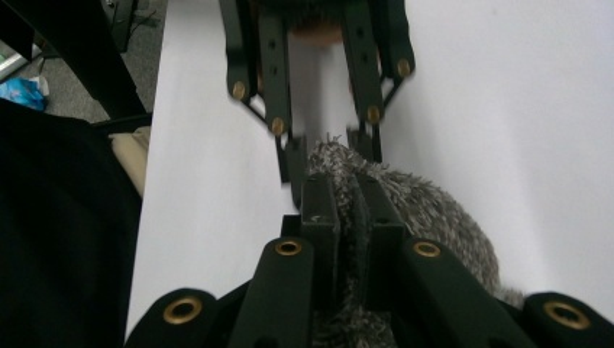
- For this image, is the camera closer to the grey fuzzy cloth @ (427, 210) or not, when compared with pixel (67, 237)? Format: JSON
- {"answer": true}
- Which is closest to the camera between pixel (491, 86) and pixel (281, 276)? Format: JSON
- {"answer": "pixel (281, 276)"}
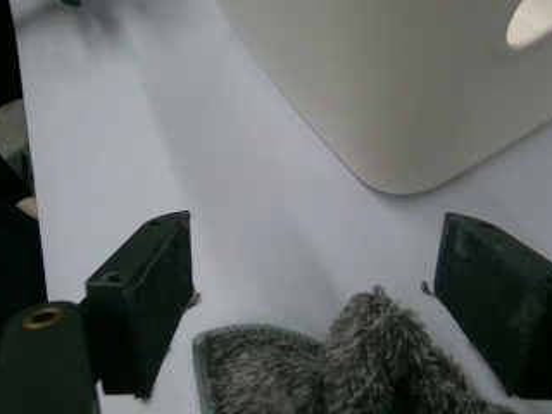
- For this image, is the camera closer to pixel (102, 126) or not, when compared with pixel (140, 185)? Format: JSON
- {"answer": false}
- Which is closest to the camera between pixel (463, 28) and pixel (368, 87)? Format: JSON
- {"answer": "pixel (463, 28)"}
